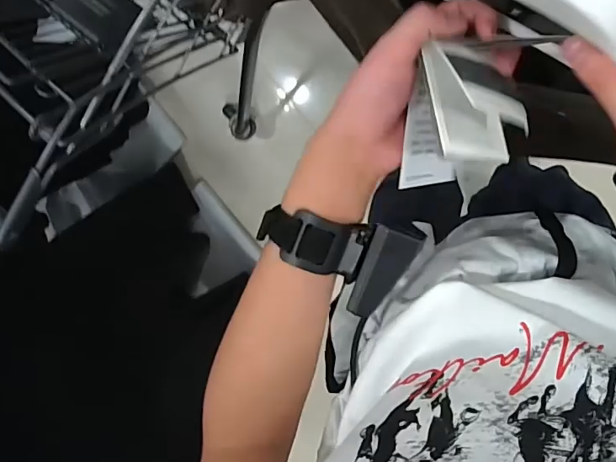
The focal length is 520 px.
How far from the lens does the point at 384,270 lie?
0.333 metres

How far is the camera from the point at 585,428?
0.700 ft

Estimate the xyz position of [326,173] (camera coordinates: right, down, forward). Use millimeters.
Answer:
(11, -35, 314)

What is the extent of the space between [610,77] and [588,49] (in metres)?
0.018

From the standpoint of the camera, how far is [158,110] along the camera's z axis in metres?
1.377

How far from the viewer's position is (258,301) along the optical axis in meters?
0.340

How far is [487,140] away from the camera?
28.3 cm

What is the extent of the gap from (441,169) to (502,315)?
0.108m

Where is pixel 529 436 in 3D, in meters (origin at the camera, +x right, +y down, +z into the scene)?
(0.107, 0.105, 0.228)

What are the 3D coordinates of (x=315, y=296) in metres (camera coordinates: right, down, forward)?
(0.005, 0.044, 0.348)

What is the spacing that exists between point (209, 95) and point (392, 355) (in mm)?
1151

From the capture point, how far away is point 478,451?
23.1 cm

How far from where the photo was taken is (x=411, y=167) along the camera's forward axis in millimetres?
331

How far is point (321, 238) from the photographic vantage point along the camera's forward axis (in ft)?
1.061

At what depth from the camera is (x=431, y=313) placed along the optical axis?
1.089ft
